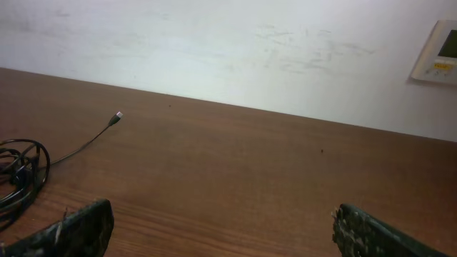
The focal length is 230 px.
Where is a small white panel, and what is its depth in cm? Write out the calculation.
Position in the image: (437, 51)
Edge pixels: (433, 28), (433, 81)
Apparent size = 81 - 28 = 53 px
Actual size ≈ 11.6 cm
Distance = focal length · actual size / apparent size = 230 · 11.6 / 53 = 50.3 cm
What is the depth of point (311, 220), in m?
0.312
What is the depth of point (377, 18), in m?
0.496
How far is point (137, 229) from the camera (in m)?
0.274
